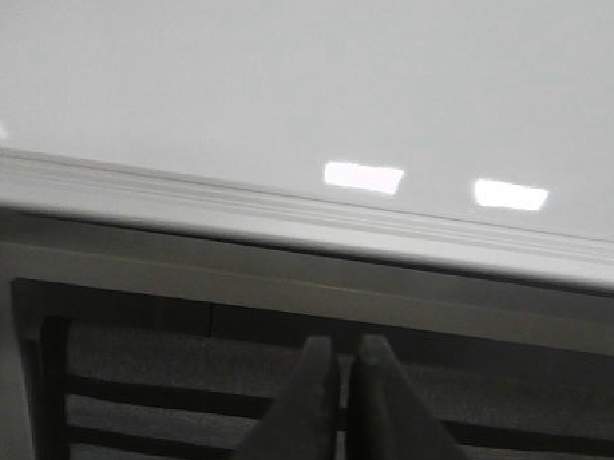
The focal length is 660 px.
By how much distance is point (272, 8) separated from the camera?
8.90 inches

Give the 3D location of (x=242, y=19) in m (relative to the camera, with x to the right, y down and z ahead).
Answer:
(-0.022, -0.073, 0.226)

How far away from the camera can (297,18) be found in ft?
0.744

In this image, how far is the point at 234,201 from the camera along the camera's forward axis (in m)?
0.230

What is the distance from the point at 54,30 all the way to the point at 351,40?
0.100 m

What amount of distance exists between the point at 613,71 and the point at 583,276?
7.5 cm

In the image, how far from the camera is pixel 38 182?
8.63 inches

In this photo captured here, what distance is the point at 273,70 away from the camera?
0.748ft

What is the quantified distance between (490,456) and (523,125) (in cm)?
20.3

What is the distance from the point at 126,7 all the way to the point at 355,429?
0.591 feet

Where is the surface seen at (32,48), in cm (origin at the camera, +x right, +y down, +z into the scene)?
(-9.1, -6.1, 22.5)

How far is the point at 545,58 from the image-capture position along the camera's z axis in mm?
230

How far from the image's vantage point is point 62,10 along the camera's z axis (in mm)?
224

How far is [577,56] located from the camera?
0.230 m

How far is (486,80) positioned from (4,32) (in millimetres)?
165

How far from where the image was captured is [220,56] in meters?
0.227

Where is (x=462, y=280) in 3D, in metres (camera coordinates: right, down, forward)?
(0.057, 0.018, 0.239)

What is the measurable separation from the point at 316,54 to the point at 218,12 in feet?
0.118
